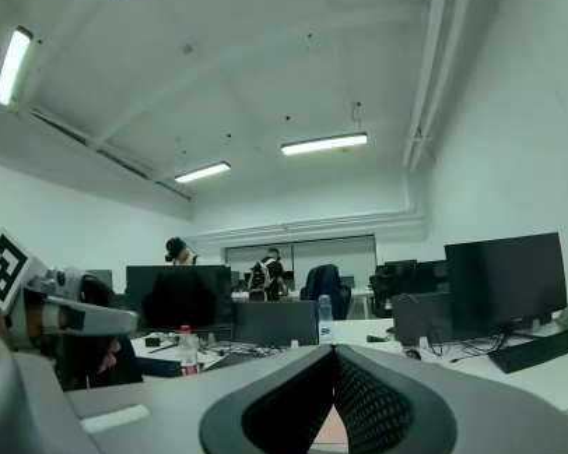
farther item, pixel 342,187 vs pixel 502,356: pixel 342,187
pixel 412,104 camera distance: 2.4 m
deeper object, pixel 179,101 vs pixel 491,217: pixel 179,101
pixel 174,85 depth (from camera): 2.5 m
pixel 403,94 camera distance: 2.3 m
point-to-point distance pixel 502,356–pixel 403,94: 3.1 m
